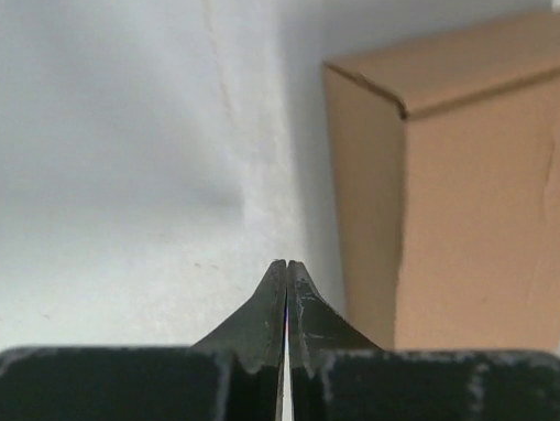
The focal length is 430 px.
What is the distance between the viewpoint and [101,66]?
0.122 metres

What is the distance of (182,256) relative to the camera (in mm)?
167

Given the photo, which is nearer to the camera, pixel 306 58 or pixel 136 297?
pixel 306 58

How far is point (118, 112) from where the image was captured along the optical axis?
0.432 feet

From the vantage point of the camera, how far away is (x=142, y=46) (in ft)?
0.407

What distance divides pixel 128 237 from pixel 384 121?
3.80 inches

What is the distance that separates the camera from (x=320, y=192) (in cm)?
17.5

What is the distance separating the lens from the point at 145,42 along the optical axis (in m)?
0.124

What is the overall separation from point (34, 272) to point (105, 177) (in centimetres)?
4.1

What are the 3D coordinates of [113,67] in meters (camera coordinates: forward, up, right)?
(0.124, 0.041, -0.047)

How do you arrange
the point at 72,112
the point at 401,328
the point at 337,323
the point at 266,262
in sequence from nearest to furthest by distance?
the point at 337,323, the point at 72,112, the point at 401,328, the point at 266,262

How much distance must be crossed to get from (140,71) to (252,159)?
4.9 cm

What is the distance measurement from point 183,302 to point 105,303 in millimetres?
30

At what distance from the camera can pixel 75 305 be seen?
159mm

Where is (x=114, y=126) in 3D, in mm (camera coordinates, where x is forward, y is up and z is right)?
(133, 26, -50)

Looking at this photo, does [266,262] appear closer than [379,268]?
No

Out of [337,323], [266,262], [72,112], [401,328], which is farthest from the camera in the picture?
[266,262]

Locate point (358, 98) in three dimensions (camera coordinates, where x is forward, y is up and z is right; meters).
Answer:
(0.131, 0.034, 0.024)

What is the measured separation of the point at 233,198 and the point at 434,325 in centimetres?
8.9

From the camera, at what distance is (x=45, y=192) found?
134mm

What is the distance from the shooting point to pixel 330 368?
3.4 centimetres

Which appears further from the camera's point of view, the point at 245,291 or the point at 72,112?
the point at 245,291

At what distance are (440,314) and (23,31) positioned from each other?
15.9 centimetres
